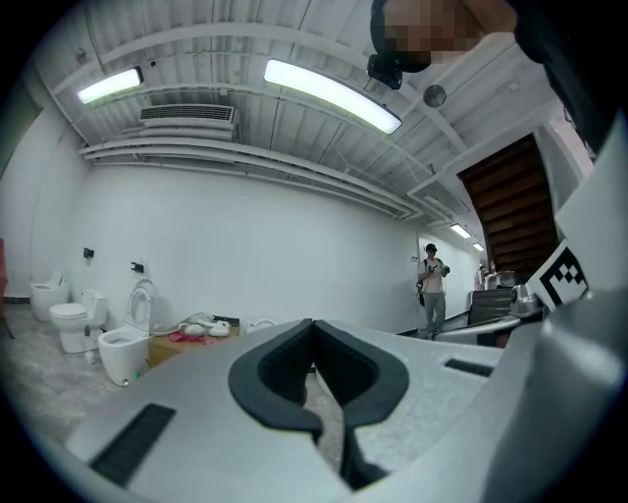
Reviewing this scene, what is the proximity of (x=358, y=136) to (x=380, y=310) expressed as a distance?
2.531 meters

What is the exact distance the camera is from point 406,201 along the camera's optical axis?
216.5 cm

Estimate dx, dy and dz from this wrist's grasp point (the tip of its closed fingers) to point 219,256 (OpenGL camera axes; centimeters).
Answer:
(-110.6, -3.2, -145.5)

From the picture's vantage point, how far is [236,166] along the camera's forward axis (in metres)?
1.806

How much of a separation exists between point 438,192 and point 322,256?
253.6 centimetres

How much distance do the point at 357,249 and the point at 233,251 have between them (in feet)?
5.748

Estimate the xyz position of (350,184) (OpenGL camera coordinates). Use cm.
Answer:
(55.7, 96.6, -204.0)

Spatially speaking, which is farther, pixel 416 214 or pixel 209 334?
pixel 416 214

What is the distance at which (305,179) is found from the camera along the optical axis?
6.748ft

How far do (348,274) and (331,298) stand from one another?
1.428 feet

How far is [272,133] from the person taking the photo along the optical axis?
1.569m

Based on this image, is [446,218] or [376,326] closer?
[376,326]

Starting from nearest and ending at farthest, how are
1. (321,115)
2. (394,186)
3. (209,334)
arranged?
(209,334), (321,115), (394,186)

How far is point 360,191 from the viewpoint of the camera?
2.054 m

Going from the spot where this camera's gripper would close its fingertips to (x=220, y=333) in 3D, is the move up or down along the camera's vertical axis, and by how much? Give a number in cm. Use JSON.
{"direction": "down", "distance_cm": 66.9}

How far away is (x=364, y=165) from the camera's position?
2.020m

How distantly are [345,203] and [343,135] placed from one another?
41.89 inches

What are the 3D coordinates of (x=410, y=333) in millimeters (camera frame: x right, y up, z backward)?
(1841, -1584, -2271)

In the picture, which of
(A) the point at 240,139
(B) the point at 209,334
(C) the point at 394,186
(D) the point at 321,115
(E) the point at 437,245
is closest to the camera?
(B) the point at 209,334

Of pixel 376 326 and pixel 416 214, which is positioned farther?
pixel 416 214

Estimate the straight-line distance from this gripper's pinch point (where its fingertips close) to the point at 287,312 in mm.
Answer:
1762

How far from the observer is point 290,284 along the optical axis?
1.784 metres

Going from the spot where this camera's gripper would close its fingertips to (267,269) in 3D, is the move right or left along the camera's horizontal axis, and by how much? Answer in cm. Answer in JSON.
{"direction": "left", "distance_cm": 55.7}

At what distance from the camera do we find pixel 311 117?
135.6cm

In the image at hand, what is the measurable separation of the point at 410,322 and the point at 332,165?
3.116 metres

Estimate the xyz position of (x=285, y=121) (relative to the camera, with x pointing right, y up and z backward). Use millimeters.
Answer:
(-329, 1516, -1407)

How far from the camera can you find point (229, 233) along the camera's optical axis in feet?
5.447
